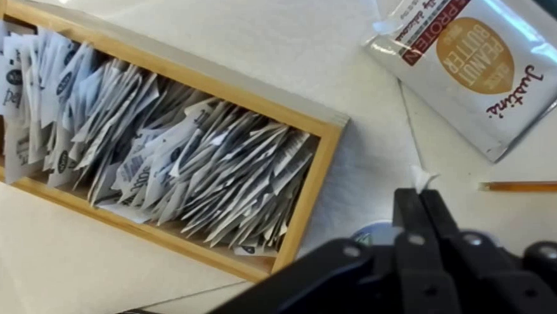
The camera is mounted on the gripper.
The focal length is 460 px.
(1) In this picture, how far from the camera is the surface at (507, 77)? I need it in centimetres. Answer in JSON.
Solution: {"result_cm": 24.2}
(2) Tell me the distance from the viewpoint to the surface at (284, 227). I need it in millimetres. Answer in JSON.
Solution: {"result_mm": 232}
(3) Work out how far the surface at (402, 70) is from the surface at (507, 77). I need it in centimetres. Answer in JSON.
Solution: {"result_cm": 5.6}
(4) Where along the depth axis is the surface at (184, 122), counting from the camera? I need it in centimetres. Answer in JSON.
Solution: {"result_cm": 23.0}
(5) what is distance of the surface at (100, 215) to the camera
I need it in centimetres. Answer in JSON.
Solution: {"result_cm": 24.6}
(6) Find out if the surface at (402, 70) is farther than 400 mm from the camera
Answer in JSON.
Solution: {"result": false}
